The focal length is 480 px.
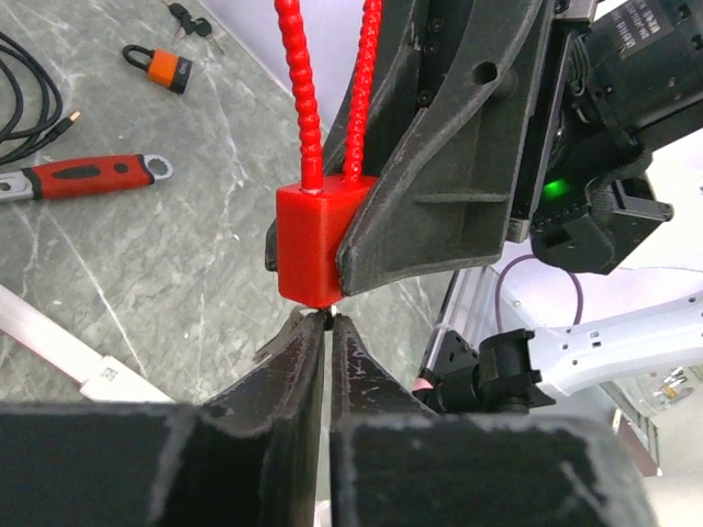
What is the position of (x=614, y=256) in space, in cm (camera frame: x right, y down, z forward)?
(15.9, -0.4, 28.5)

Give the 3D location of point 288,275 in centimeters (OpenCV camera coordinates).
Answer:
(-1.7, 0.3, 12.8)

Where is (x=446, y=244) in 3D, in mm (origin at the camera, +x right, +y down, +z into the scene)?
(34, -7, 168)

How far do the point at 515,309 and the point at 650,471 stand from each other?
40.7cm

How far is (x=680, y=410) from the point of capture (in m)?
0.99

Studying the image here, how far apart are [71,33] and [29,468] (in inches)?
23.74

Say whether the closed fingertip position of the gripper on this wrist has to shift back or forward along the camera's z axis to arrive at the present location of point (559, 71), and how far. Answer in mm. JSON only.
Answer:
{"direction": "forward", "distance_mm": 20}

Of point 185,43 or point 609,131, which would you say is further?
point 185,43

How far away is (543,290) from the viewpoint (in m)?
0.81

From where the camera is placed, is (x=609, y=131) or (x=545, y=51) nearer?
(x=545, y=51)

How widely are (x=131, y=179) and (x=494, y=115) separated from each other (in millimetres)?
391

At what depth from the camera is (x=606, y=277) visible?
0.75 m

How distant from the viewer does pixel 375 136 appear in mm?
155

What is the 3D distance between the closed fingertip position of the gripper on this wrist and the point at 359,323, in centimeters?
43.2

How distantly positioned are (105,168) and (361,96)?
0.39m

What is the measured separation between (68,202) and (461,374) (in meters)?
0.46

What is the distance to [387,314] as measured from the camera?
2.015 ft

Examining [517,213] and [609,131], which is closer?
[517,213]

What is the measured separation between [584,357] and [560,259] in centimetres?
22.6

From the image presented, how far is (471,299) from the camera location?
29.30 inches

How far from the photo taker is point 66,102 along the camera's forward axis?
1.516ft

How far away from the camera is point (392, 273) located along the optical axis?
0.464ft

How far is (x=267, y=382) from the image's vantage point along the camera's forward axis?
9.0cm

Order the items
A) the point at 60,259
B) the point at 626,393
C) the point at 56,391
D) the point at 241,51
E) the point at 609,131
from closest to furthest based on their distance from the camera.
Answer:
1. the point at 609,131
2. the point at 56,391
3. the point at 60,259
4. the point at 241,51
5. the point at 626,393

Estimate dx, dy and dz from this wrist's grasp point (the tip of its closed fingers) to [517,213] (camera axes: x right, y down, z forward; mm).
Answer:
(71, -38, 34)

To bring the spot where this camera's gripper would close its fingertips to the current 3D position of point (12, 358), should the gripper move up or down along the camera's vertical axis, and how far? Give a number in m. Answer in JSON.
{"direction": "down", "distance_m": 0.052}

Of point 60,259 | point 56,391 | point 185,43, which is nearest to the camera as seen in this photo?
point 56,391
